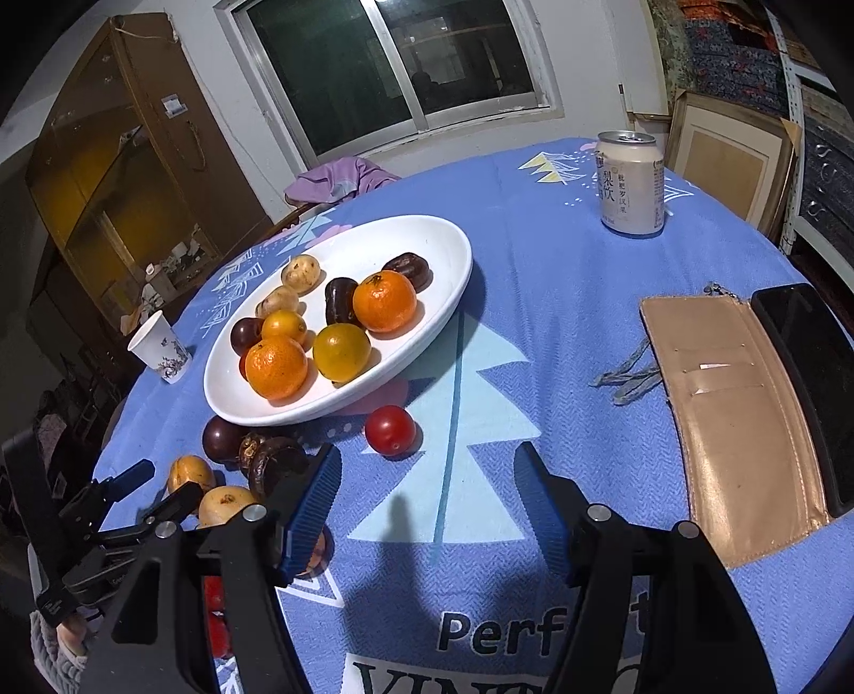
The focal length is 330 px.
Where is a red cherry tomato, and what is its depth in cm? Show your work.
Pixel: (390, 430)
Edges: (382, 406), (399, 456)
Apparent size = sqrt((399 - 382)**2 + (456 - 406)**2) = 53 px
True size ~ 2.8 cm
Depth = focal length * true size / apparent size = 330 * 2.8 / 53 = 17.4 cm
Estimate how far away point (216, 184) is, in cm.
99.4
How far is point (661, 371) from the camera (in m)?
0.147
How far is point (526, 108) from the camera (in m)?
1.037
